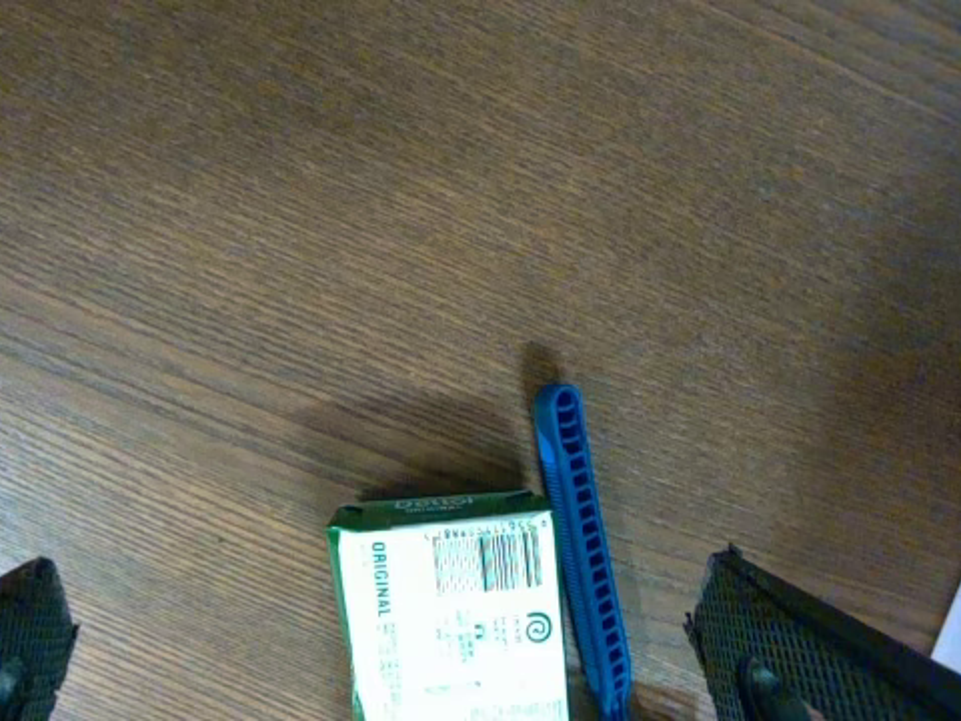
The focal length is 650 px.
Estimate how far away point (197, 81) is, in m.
0.180
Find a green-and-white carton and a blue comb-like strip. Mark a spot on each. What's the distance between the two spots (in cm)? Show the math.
Green-and-white carton: at (447, 581), depth ~ 15.4 cm
Blue comb-like strip: at (557, 403), depth ~ 17.4 cm
Gap across the image ~ 5.2 cm
Depth gap = 17.4 - 15.4 = 2.0 cm
Straight-line distance = sqrt(gap across the image**2 + depth gap**2) = sqrt(5.2**2 + 2.0**2) = 5.6 cm
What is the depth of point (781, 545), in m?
0.182
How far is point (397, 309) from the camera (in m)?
0.181
